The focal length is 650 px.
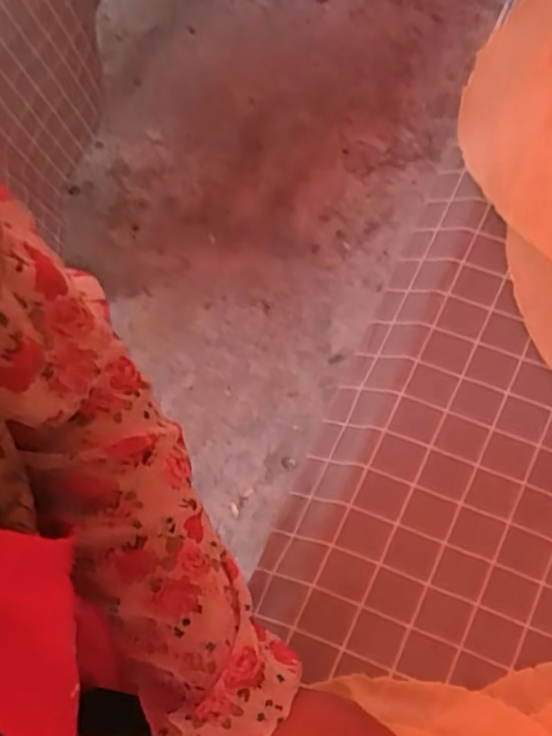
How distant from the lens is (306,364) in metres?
1.38

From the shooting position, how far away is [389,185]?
1.55 m

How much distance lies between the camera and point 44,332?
0.975 ft

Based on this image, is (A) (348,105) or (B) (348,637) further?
(A) (348,105)

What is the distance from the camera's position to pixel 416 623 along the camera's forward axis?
44.4 cm

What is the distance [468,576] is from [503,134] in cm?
39.6

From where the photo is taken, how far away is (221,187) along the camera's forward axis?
5.403 ft

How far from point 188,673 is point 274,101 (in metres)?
1.62

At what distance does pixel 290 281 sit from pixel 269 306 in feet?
0.22

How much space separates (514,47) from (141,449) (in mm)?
522

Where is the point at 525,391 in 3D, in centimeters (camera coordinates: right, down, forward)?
(20.6, 2.2, 52.0)

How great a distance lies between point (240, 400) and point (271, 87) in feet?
2.72

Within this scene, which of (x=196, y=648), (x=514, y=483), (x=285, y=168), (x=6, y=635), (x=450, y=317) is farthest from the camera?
(x=285, y=168)

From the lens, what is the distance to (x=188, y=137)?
1697 mm

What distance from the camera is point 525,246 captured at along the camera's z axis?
1.840ft

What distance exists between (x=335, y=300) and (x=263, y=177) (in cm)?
36.0

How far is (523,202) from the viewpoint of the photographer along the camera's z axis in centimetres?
58.8

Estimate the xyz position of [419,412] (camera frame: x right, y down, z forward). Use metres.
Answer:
(0.118, 0.040, 0.525)

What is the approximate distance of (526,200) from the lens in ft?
1.93

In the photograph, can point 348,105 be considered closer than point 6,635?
No

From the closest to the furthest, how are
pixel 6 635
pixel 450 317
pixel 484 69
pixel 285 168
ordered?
pixel 6 635
pixel 450 317
pixel 484 69
pixel 285 168

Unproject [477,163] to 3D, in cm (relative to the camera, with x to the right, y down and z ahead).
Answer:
(18.5, -17.4, 61.9)
